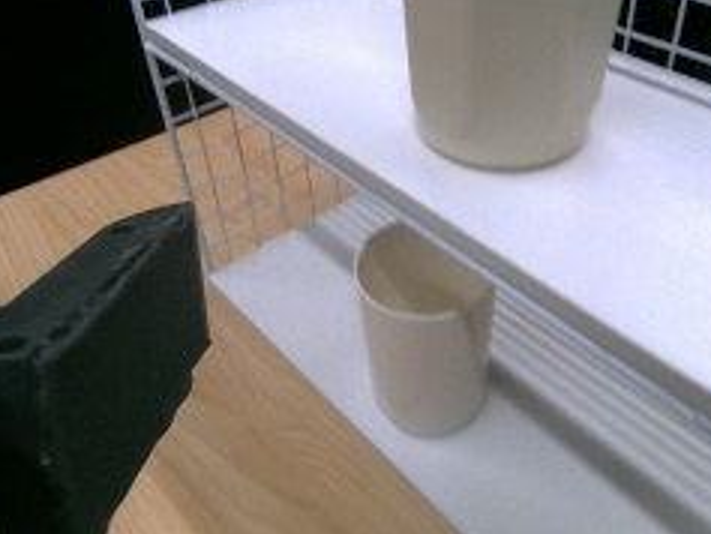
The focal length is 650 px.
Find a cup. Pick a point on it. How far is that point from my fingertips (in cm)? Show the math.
Where the fingertips would meet: at (482, 217), depth ~ 11.2 cm
Cup: at (424, 295), depth ~ 36.3 cm
Forward = object depth - fingertip depth = 36.3 - 11.2 = 25.1 cm
Right of the fingertips ~ -1.2 cm
Down from the fingertips ~ 5.8 cm
Distance = sqrt(forward**2 + right**2 + down**2) = sqrt(25.1**2 + (-1.2)**2 + 5.8**2) = 25.8 cm
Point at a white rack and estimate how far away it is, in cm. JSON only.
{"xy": [640, 226], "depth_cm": 21.6}
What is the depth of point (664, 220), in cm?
21.7
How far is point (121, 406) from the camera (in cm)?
7.0
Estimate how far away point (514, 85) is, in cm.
21.4
